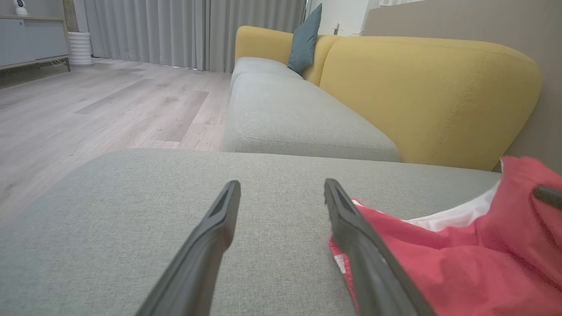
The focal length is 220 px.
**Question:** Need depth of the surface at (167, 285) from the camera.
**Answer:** Roughly 2 inches.

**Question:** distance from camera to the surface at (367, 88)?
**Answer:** Roughly 39 inches.

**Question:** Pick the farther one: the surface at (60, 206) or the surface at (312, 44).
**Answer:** The surface at (312, 44).

